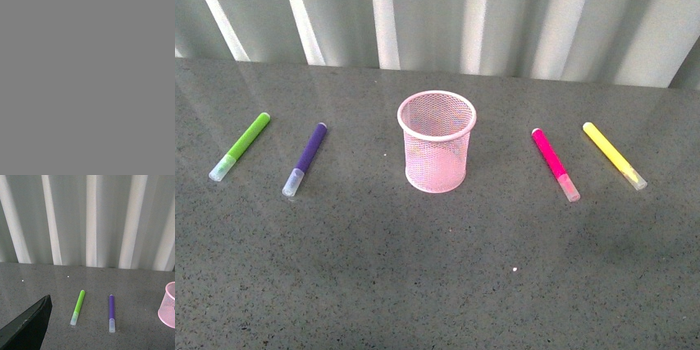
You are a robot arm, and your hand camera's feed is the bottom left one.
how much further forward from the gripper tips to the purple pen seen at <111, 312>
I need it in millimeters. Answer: 250 mm.
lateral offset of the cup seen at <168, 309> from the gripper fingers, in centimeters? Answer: Right: 17.7 cm.
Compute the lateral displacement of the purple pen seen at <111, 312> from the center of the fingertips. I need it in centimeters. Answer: Right: 3.2 cm.
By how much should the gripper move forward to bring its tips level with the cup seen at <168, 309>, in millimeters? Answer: 220 mm.
